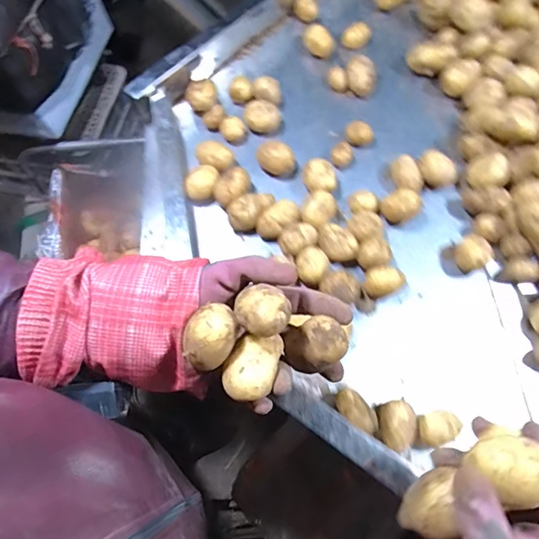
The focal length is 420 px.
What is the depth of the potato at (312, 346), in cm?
33.6
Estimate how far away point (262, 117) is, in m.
0.574
